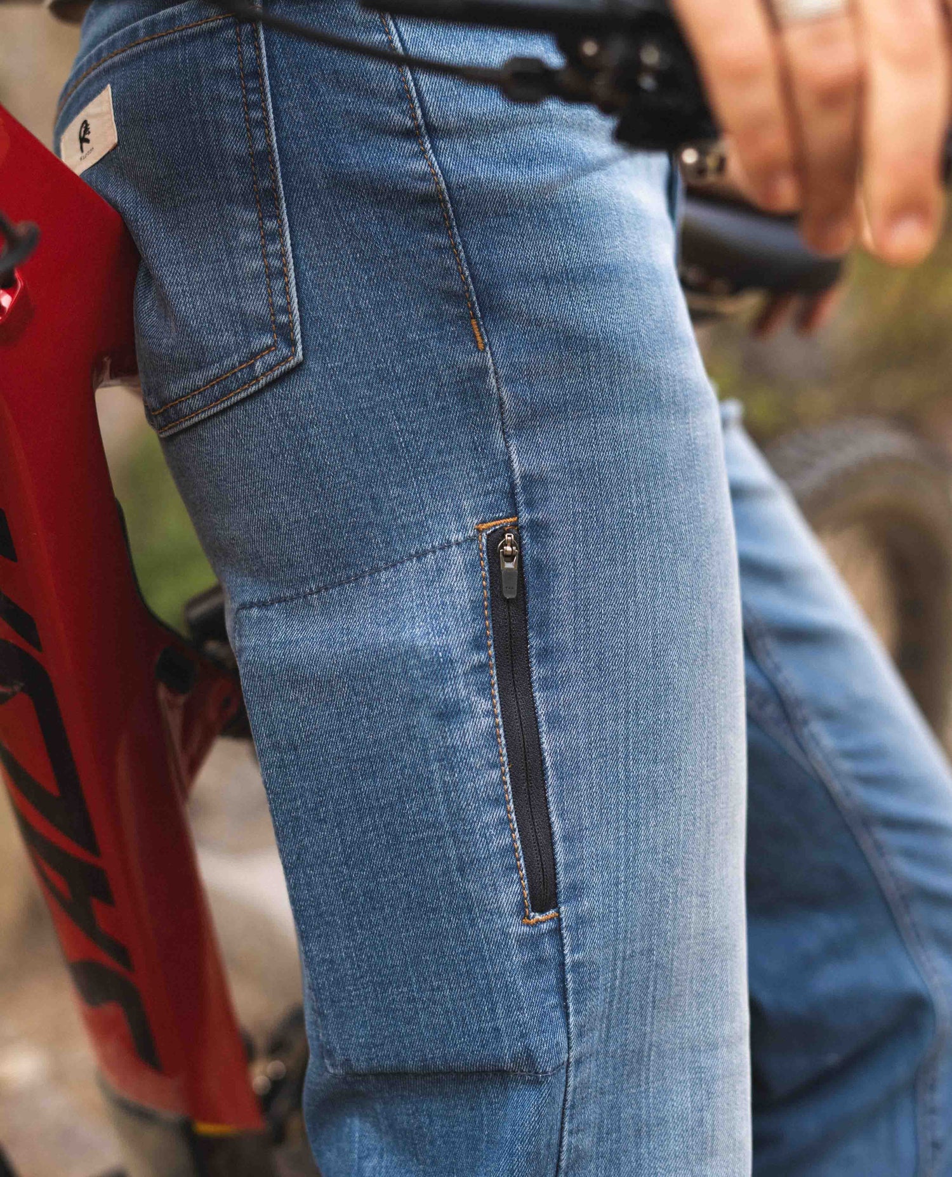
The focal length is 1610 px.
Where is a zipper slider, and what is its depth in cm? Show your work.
Pixel: (509, 565)
Edges: (508, 531), (511, 599)
Apparent size = √((511 − 508)² + (599 − 531)²) = 68 px
Actual size ≈ 2.8 cm
Distance from the camera = focal length × actual size ÷ apparent size = 1610 × 2.8 ÷ 68 = 66.3 cm
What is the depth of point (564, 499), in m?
0.663
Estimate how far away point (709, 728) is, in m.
0.707
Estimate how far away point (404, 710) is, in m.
0.658
